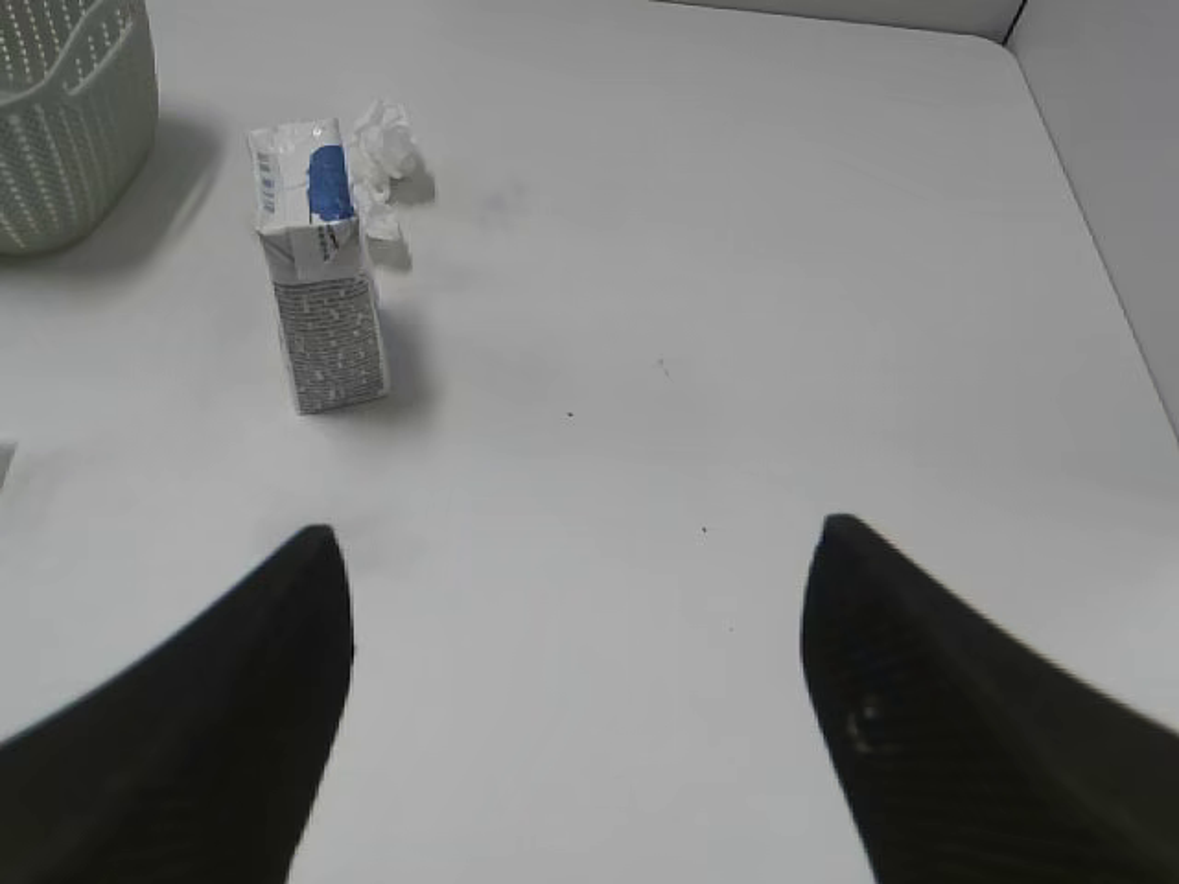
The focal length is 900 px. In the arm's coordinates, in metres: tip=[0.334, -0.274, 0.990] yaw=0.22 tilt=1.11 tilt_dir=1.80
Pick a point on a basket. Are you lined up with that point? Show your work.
Basket: pixel (65, 111)
Going straight down, the gripper lands: below the image
Gap right in the image: about -0.209 m
Gap up in the image: about 0.279 m
Image right, in the arm's axes = (cos(yaw), sin(yaw)) = (cos(0.22), sin(0.22)) = (0.976, 0.218)
Image up, in the arm's axes = (-sin(yaw), cos(yaw)) = (-0.218, 0.976)
Move = gap right * image right + gap up * image up = -0.209 * (0.976, 0.218) + 0.279 * (-0.218, 0.976) = (-0.265, 0.227) m
Target = tip + move = (0.334, -0.274) + (-0.265, 0.227) = (0.069, -0.047) m
Distance to move = sqrt((-0.265)^2 + 0.227^2) = 0.349 m
Lined up (within 0.02 m)? 0.349 >= 0.02, so no
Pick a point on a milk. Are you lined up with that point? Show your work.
Milk: pixel (315, 275)
Going straight down, the gripper lands: below the image
Gap right in the image: about -0.096 m
Gap up in the image: about 0.191 m
Image right, in the arm's axes = (cos(yaw), sin(yaw)) = (cos(0.22), sin(0.22)) = (0.976, 0.218)
Image up, in the arm's axes = (-sin(yaw), cos(yaw)) = (-0.218, 0.976)
Move = gap right * image right + gap up * image up = -0.096 * (0.976, 0.218) + 0.191 * (-0.218, 0.976) = (-0.135, 0.165) m
Target = tip + move = (0.334, -0.274) + (-0.135, 0.165) = (0.199, -0.109) m
Distance to move = sqrt((-0.135)^2 + 0.165^2) = 0.213 m
Lined up (within 0.02 m)? 0.213 >= 0.02, so no
